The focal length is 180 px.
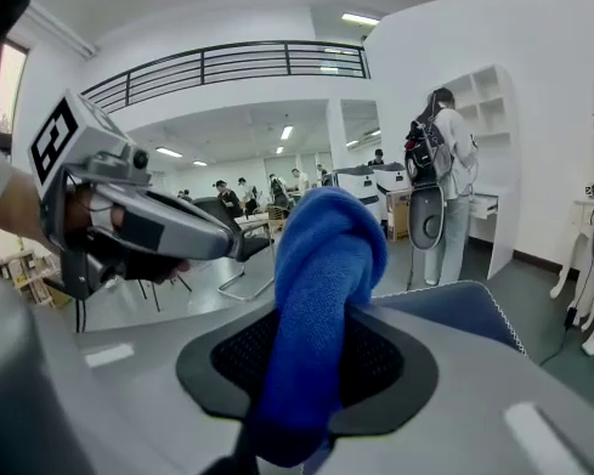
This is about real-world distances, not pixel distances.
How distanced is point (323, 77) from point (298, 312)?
3.573 metres

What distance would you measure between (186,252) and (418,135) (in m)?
1.326

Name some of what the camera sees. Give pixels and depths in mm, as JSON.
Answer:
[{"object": "cloth", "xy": [320, 299], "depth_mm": 85}, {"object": "backrest", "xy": [459, 309], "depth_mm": 205}]

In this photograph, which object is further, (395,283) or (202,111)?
(202,111)

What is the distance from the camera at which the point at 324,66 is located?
2.431m

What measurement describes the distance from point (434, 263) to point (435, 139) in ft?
3.150

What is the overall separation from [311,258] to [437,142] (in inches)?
49.55

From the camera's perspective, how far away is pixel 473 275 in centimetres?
122.4

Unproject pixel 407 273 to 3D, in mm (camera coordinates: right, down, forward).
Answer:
(1030, 365, 1557)

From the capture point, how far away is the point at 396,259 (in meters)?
1.830

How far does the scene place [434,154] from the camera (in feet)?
2.846

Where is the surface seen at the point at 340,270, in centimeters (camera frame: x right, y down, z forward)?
(2.2, 1.7, 9.0)

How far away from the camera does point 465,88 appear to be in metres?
1.040

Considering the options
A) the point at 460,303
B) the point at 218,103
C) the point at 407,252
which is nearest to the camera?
the point at 460,303

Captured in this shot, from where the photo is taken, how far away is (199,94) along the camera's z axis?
2.285 m

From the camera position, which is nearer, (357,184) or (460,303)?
(460,303)

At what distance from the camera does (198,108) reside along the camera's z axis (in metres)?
2.365

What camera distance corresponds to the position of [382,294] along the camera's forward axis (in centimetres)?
141.4
